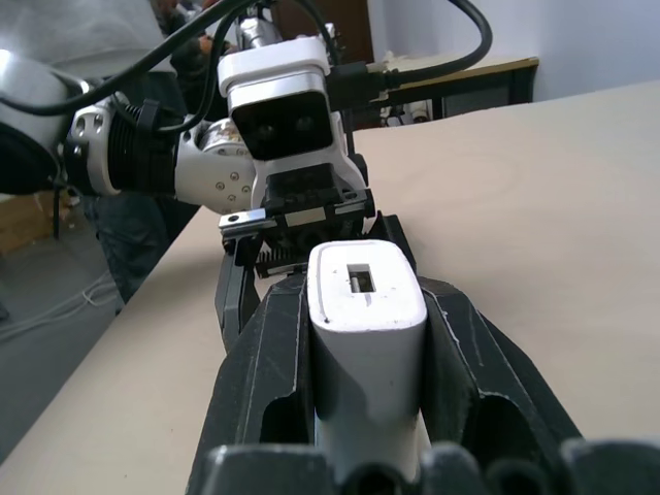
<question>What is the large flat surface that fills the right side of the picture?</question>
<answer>A beige tabletop</answer>
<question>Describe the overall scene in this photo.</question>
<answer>A robot arm with a black gripper and loose black cables reaches over a pale table, and a white object with rounded corners is held between black jaws. Behind it, part of a person in dark clothes stands on a grey floor, with another table against a pale wall.</answer>
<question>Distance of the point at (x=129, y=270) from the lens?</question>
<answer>90.5 centimeters</answer>
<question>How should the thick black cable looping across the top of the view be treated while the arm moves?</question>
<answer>Keep it slack and clear of the moving joints so it doesn't snag or get pulled.</answer>
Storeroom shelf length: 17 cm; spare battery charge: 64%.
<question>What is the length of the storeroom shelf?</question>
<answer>17 cm</answer>
